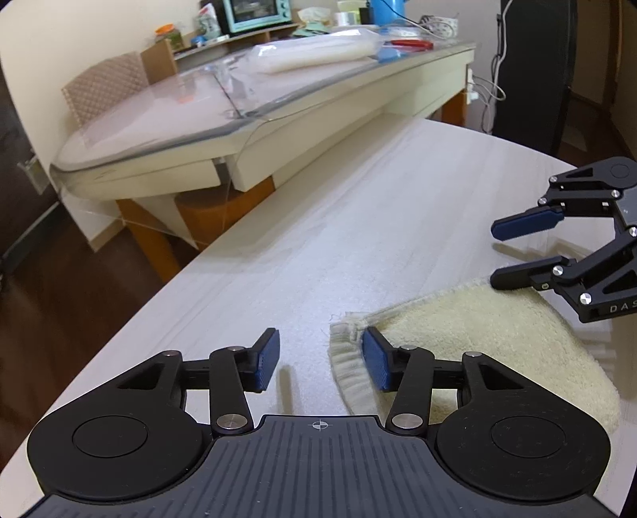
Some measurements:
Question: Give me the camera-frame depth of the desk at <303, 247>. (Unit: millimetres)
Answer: 240 mm

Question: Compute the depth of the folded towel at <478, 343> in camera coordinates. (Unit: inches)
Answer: 6.0 in

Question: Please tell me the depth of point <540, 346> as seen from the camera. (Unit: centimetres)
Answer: 14.3 cm

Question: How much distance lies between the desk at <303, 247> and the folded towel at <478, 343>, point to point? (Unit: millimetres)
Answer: 150 mm

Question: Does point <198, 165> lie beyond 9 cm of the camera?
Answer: yes

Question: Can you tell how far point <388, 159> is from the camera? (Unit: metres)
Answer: 0.316 m

